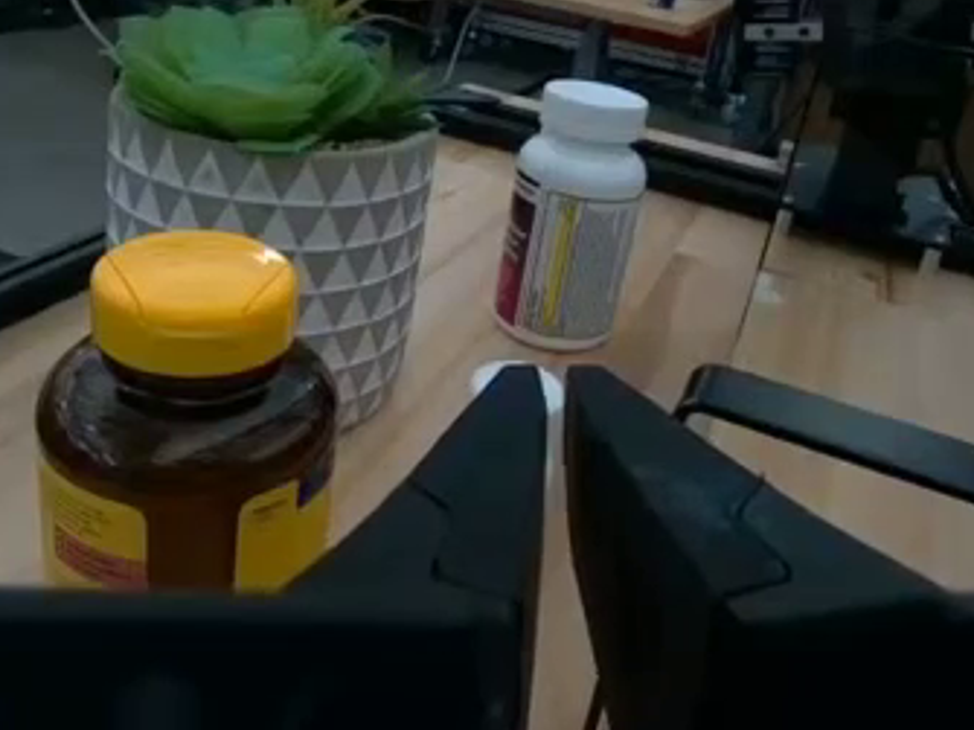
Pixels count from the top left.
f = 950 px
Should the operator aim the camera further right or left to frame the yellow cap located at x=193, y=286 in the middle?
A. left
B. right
A. left
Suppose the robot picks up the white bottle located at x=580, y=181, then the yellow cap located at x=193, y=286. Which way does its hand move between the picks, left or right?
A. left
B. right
A. left
